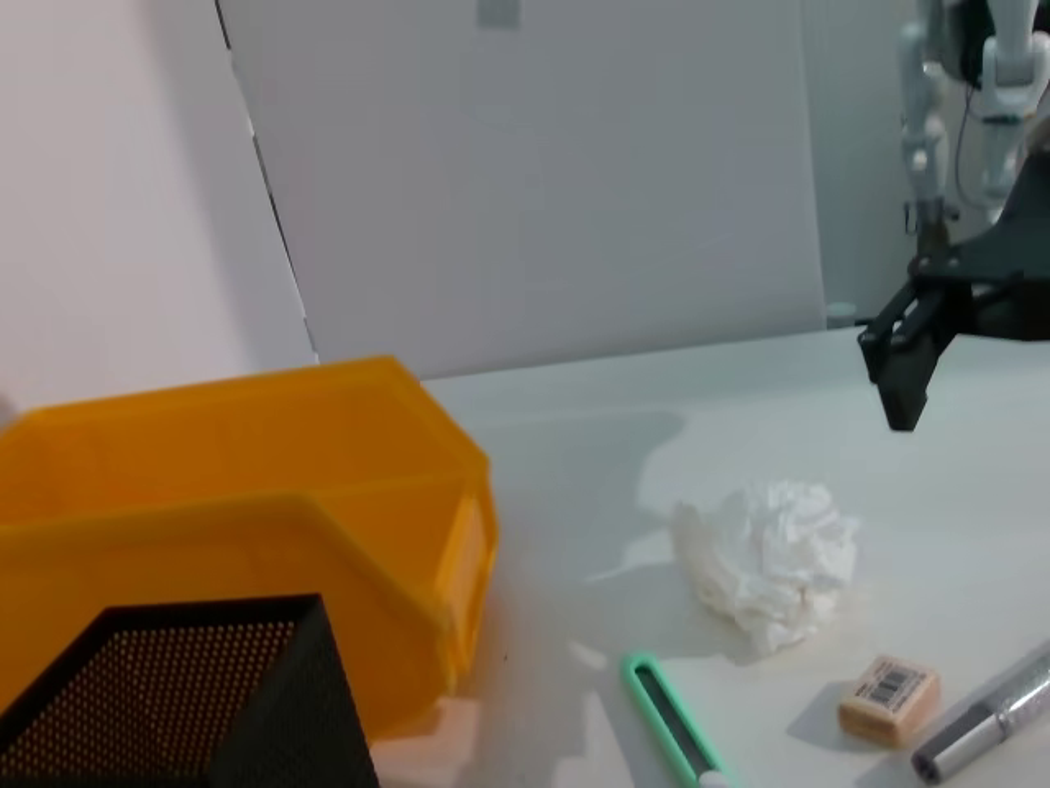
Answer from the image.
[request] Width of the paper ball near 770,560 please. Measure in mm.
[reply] 69mm
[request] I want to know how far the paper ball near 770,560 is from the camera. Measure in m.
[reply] 0.401m
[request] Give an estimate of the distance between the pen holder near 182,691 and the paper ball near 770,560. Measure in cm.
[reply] 22.5cm
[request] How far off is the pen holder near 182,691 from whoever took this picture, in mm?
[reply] 309mm
